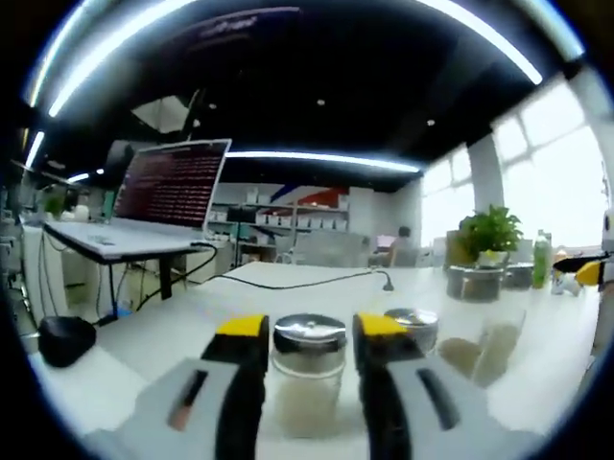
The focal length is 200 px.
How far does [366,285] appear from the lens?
0.667 m

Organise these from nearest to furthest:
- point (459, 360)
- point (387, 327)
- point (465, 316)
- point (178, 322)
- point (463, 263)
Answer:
1. point (387, 327)
2. point (459, 360)
3. point (178, 322)
4. point (465, 316)
5. point (463, 263)

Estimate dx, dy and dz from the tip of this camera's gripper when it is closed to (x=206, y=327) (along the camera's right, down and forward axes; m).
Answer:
(-0.155, 0.098, 0.115)

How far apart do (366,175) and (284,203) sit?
237.5 centimetres

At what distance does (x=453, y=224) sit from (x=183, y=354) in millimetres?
3885

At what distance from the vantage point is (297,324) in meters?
0.108

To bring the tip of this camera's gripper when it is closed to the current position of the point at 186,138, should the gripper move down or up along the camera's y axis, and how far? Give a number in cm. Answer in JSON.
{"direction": "up", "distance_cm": 30.5}

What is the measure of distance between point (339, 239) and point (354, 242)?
0.438ft

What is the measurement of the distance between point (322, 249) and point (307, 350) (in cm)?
160.0

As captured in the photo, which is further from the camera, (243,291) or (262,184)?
(262,184)

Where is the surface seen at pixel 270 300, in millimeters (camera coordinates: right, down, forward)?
(-97, 166, 427)

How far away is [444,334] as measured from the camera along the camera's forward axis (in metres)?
0.234

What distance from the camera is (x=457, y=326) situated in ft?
0.839

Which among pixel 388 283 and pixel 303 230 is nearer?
pixel 388 283

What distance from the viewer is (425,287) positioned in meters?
0.614

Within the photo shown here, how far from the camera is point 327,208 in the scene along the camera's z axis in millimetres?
5335

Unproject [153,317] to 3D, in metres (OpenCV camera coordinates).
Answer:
(-0.247, 0.141, 0.213)

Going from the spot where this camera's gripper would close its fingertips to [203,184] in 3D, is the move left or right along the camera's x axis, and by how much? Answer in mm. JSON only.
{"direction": "left", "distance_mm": 233}

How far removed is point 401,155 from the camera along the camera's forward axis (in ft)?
12.190

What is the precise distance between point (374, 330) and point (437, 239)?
1327mm

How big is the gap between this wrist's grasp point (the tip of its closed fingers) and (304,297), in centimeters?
37.2

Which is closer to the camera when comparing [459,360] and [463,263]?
[459,360]

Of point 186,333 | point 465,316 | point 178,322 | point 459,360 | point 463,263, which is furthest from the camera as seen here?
point 463,263

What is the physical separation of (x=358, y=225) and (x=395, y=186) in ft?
5.472

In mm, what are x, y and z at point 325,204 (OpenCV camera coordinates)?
(347, -621, 5428)

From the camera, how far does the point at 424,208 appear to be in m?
4.041

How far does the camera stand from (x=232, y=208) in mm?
3846
